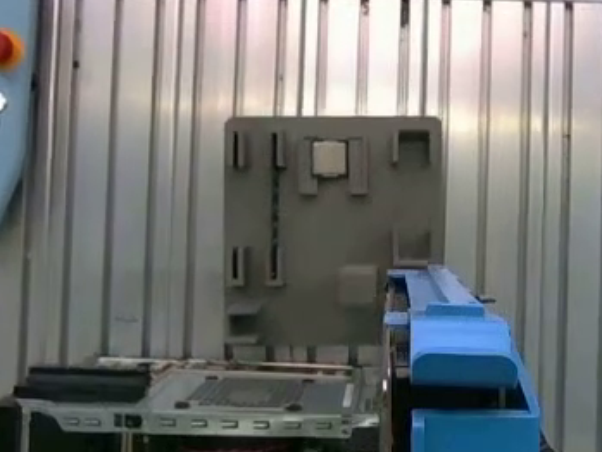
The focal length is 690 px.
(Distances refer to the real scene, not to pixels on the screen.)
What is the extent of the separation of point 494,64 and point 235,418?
0.399 meters

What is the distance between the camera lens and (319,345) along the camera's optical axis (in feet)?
2.168

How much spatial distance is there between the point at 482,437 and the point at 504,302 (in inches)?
22.16

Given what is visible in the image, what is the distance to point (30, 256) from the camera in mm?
704

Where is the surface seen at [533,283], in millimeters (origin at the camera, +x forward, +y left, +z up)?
(639, -224, -56)

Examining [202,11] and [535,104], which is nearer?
[535,104]

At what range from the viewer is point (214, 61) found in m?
0.678

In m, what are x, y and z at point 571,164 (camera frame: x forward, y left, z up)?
(0.633, -0.261, 0.059)

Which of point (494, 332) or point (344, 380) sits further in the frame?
point (344, 380)

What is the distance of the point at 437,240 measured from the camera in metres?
0.645

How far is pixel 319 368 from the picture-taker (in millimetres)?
655

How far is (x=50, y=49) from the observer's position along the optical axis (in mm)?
699

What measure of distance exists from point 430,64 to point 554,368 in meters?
0.317

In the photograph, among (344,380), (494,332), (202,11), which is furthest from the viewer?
(202,11)

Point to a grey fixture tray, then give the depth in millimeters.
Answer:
(333, 221), 655 millimeters

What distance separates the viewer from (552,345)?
2.091ft

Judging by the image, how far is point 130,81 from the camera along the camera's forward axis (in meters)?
0.689

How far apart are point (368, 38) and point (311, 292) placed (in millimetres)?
251
